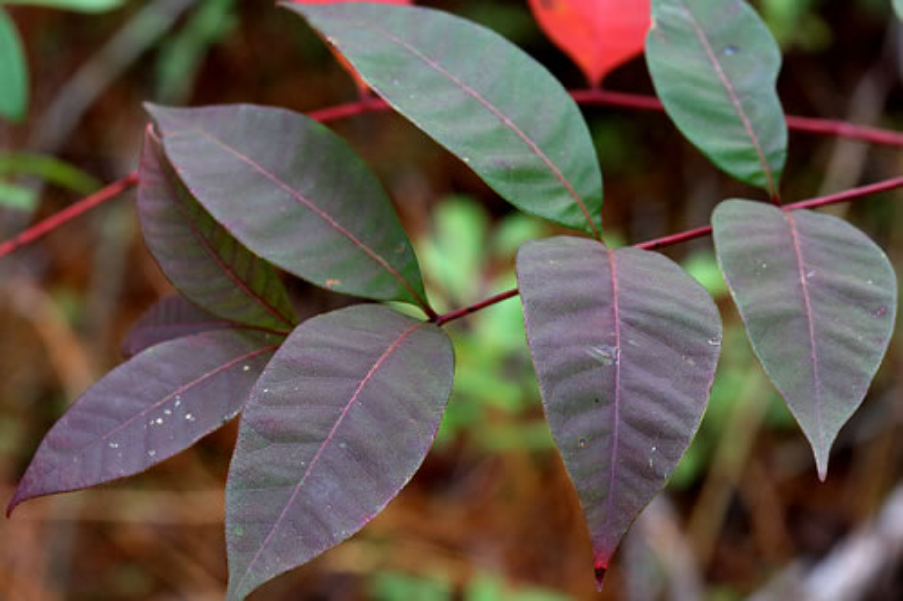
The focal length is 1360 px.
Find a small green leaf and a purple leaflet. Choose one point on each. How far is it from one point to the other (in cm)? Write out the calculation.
Small green leaf: pixel (809, 309), depth ~ 30.7 cm
Purple leaflet: pixel (618, 370), depth ~ 29.2 cm
Difference in the image plane ~ 4.7 cm
Depth difference = 30.7 - 29.2 = 1.5 cm
Total distance = sqrt(difference in the image plane**2 + depth difference**2) = sqrt(4.7**2 + 1.5**2) = 4.9 cm
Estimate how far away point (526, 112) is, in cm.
35.6
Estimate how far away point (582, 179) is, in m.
0.36
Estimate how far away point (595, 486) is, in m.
0.28
